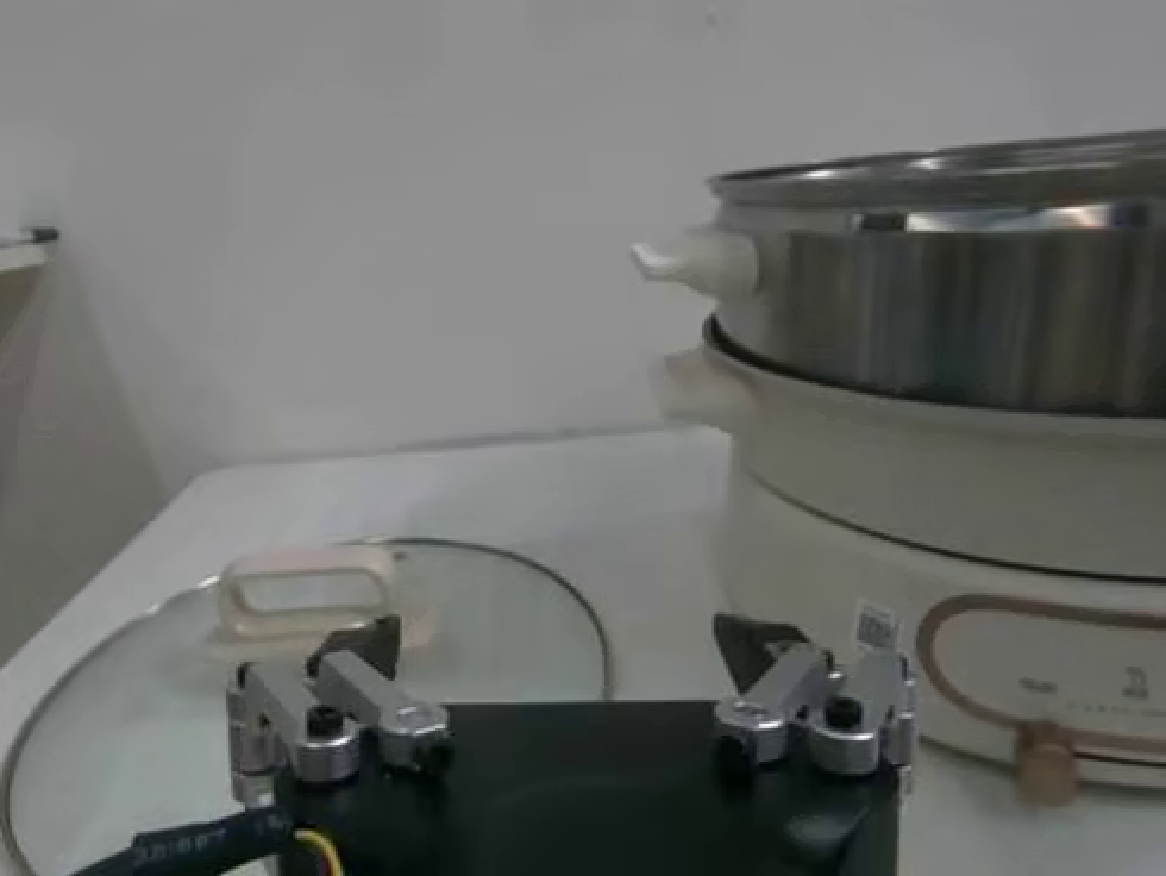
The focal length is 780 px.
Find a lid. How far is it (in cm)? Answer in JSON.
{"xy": [117, 765], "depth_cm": 34.5}
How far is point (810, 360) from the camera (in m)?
0.297
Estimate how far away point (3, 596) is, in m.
0.759
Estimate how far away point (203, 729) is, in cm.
36.3
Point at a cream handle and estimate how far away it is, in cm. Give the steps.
Location: (270, 567)
Edges: (218, 599), (394, 583)
Span in the image = √((394 − 218)² + (599 − 583)²) = 177 px
Real span ≈ 8.6 cm
Distance = focal length × real span / span in the image = 780 × 8.6 / 177 = 37.9 cm
